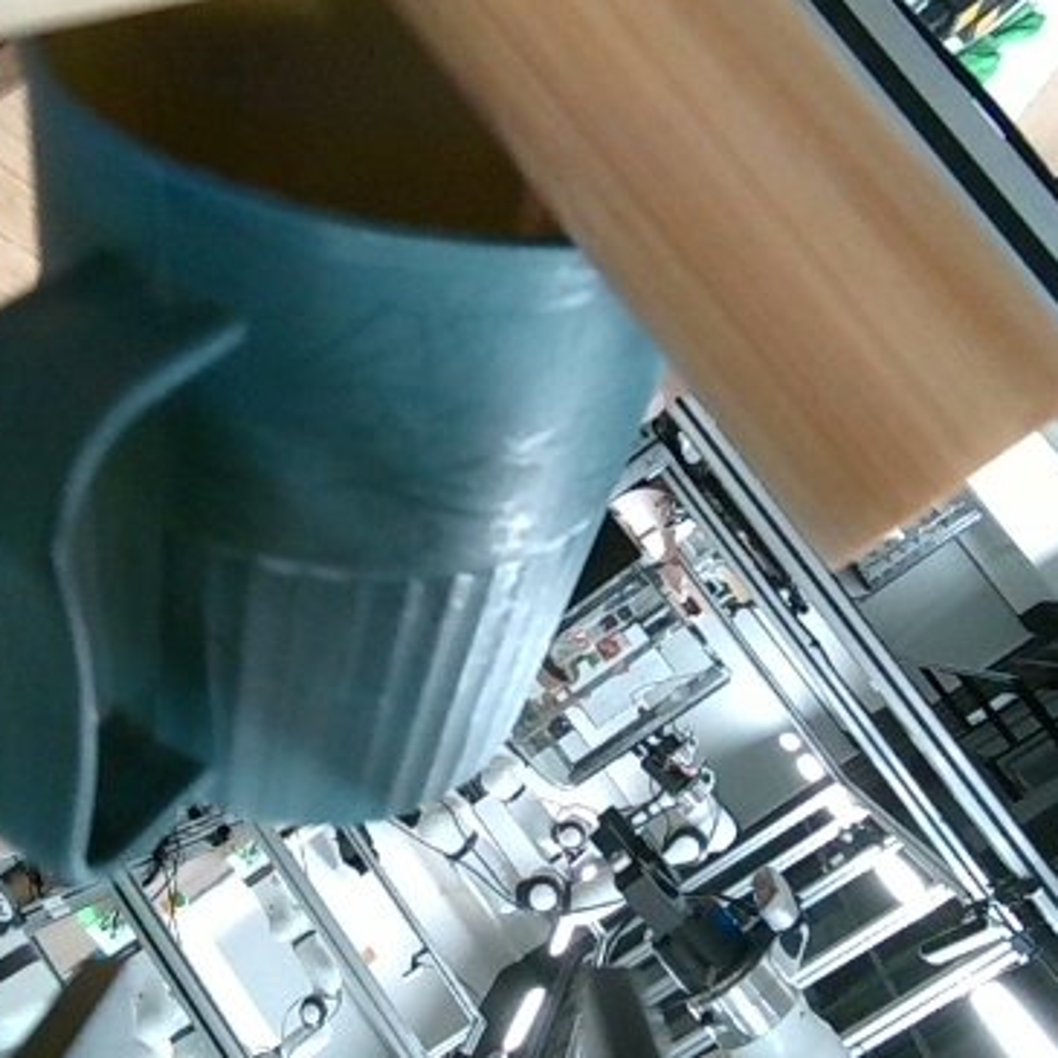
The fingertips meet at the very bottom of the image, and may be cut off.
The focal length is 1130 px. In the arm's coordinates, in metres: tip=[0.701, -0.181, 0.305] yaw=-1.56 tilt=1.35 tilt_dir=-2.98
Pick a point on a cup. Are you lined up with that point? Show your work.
Cup: pixel (276, 476)
Spot straight below the gripper: left of the picture
Offset right in the picture ≈ 0.036 m
Offset up in the picture ≈ 0.065 m
Picture right, in the arm's axes = (cos(yaw), sin(yaw)) = (cos(-1.56), sin(-1.56)) = (0.011, -1.000)
Picture up, in the arm's axes = (-sin(yaw), cos(yaw)) = (1.000, 0.011)
Move = offset right × picture right + offset up × picture up = 0.036 × (0.011, -1.000) + 0.065 × (1.000, 0.011) = (0.065, -0.035) m
Target = tip + move = (0.701, -0.181) + (0.065, -0.035) = (0.766, -0.216) m
Length of the move = √(0.065² + (-0.035)²) = 0.074 m
Lined up (within 0.02 m)? 0.074 ≥ 0.02, so no
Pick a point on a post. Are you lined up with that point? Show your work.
Post: pixel (740, 215)
Spot straight below the gripper: left of the picture
Offset right in the picture ≈ 0.073 m
Offset up in the picture ≈ 0.096 m
Picture right, in the arm's axes = (cos(yaw), sin(yaw)) = (cos(-1.56), sin(-1.56)) = (0.011, -1.000)
Picture up, in the arm's axes = (-sin(yaw), cos(yaw)) = (1.000, 0.011)
Move = offset right × picture right + offset up × picture up = 0.073 × (0.011, -1.000) + 0.096 × (1.000, 0.011) = (0.097, -0.072) m
Target = tip + move = (0.701, -0.181) + (0.097, -0.072) = (0.798, -0.253) m
Length of the move = √(0.097² + (-0.072)²) = 0.121 m
Lined up (within 0.02 m)? 0.121 ≥ 0.02, so no
